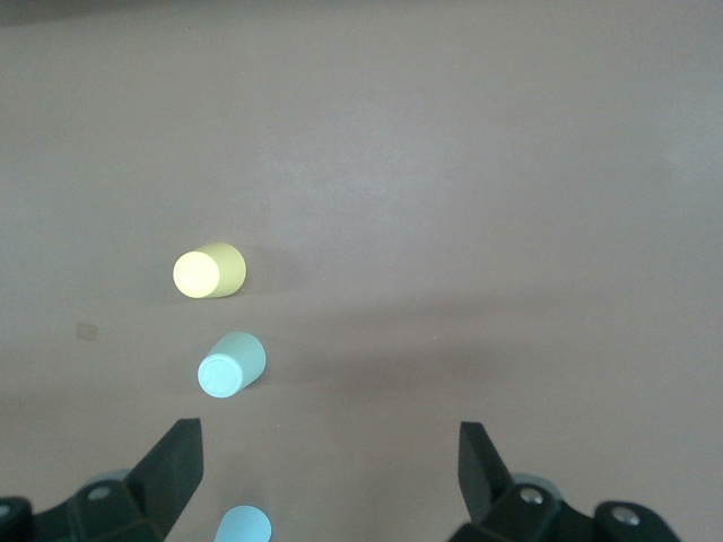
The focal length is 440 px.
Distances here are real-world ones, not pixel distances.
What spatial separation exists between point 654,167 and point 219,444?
71.4cm

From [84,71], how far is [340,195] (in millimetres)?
385

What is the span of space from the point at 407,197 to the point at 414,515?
45.6cm

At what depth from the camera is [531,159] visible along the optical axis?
1.910 feet

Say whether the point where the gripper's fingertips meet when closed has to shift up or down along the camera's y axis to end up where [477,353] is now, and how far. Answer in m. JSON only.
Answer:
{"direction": "down", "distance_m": 0.053}

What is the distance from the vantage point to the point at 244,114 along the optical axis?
585mm

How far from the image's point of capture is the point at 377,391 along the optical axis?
24.21 inches

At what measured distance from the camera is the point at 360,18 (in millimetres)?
571

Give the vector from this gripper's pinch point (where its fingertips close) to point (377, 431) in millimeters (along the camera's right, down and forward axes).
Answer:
(30, 167, 456)

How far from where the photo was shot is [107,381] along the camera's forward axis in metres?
0.62

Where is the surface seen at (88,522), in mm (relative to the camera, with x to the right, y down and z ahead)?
(-61, 56, 96)

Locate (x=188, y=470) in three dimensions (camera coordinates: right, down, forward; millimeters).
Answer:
(-56, 63, 139)

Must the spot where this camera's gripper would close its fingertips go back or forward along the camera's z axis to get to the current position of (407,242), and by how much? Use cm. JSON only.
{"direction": "forward", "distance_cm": 43.2}

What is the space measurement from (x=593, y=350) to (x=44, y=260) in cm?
77.8

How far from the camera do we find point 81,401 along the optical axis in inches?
24.66

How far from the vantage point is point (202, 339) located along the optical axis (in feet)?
2.02

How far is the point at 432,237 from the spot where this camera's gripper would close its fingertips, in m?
0.46

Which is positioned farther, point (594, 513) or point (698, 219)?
point (698, 219)

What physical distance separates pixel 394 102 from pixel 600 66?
0.899ft

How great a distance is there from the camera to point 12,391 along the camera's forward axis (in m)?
0.63

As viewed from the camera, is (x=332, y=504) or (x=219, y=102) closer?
(x=219, y=102)

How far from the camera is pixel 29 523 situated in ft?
0.33

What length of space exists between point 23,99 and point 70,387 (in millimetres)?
405

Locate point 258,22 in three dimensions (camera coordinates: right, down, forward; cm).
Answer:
(-14.1, -33.3, 57.5)

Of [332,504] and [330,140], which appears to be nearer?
[330,140]
